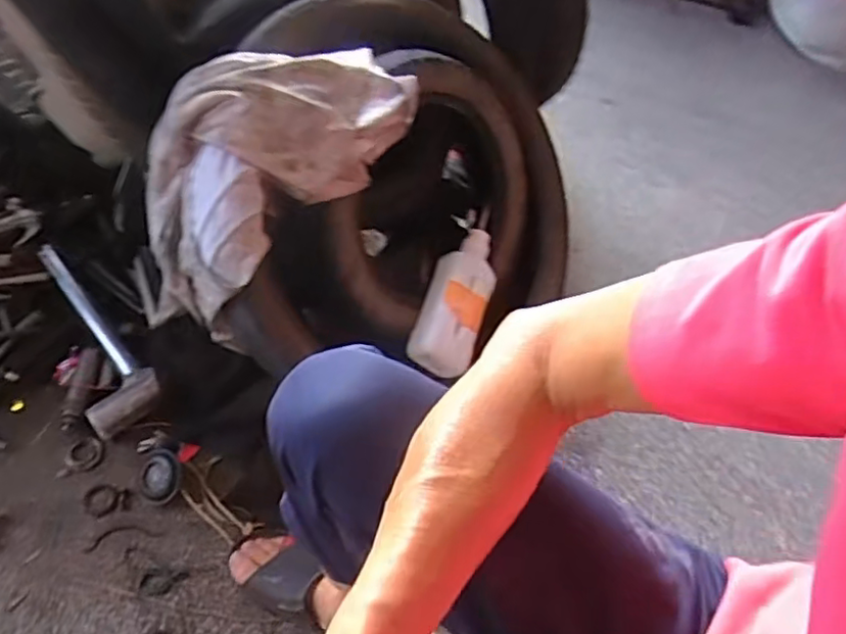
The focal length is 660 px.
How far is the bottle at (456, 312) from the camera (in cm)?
87.3
